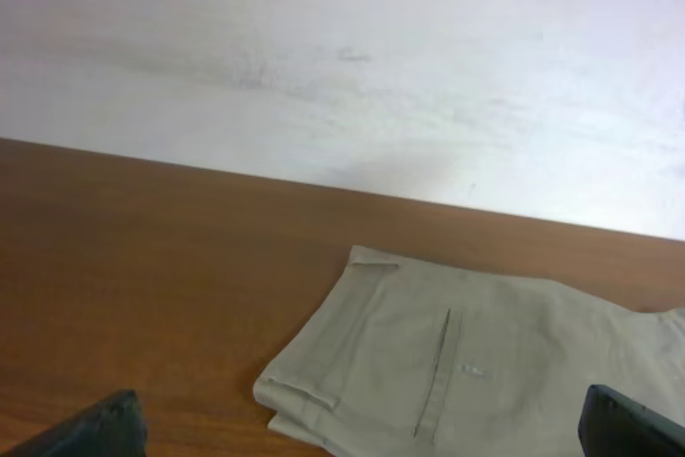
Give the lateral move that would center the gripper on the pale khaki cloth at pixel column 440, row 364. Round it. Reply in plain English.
The lateral move that lines the hand up with the pale khaki cloth at pixel column 440, row 364 is 6 centimetres to the right.
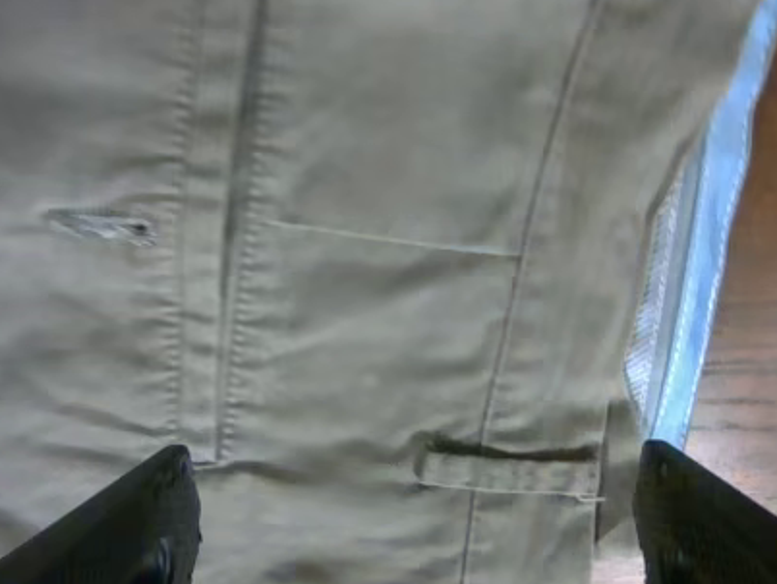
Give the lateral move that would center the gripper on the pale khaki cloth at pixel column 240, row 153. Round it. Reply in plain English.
The lateral move that lines the hand up with the pale khaki cloth at pixel column 240, row 153 is 5 centimetres to the left.
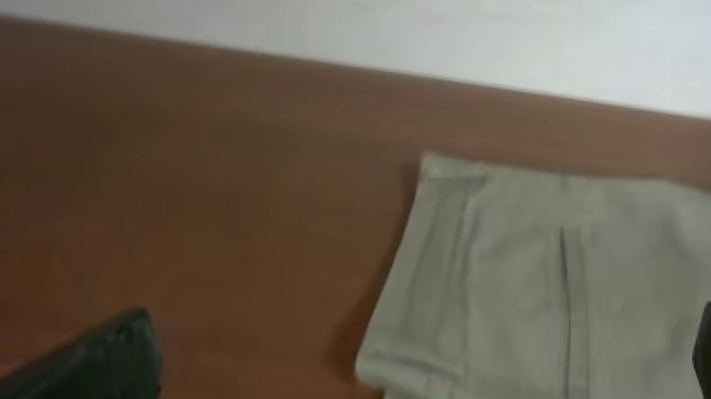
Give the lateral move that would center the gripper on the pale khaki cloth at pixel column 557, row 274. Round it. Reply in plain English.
The lateral move that lines the hand up with the pale khaki cloth at pixel column 557, row 274 is 8 centimetres to the right.
